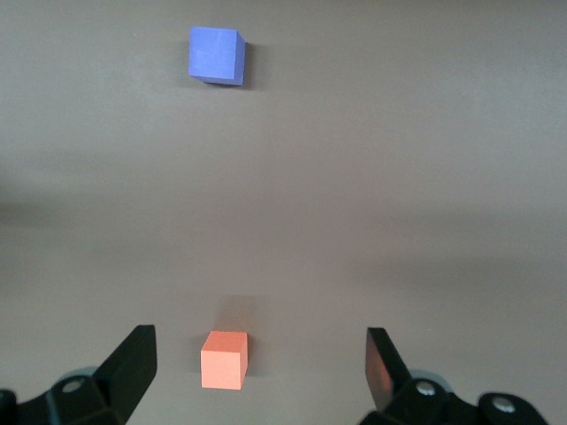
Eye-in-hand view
[request] How far left/right must the TCP travel to sit in line with the orange block @ column 224, row 352?
[reply] left by 3.2 inches
[request] Q: in the end effector's frame, how should the end effector translate to align with the blue block @ column 216, row 48?
[reply] left by 3.0 inches / up by 8.6 inches
[request] I need the approach-axis distance from the fingertips to the blue block @ column 216, row 48.
[reply] ~12.4 inches
[request] How much further along its pointing direction must the tool tip go to reach the level of the orange block @ column 224, row 352?
[reply] ~14.0 inches
[request] What's the tool-frame vertical offset between the gripper's line and the orange block @ column 224, row 352?
[reply] down by 8.2 inches
